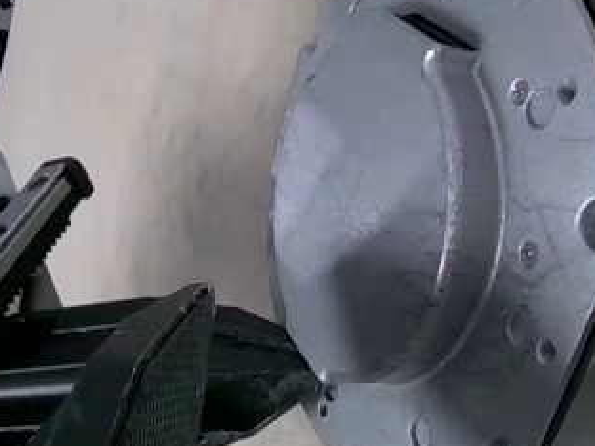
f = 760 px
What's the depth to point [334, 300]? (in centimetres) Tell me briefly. The camera is separated from point [334, 300] by 11.4 cm.
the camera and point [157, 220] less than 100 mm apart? No.
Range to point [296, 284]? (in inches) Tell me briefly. The estimated depth of point [296, 284] from the camera is 4.7 in.
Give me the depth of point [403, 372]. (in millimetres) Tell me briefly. Looking through the camera, point [403, 372] is about 105 mm away.
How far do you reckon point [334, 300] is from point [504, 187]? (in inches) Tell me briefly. A straight line from point [334, 300] to point [504, 187] would be 1.4 in long.
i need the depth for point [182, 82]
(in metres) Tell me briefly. Point [182, 82] is at a depth of 0.282 m.
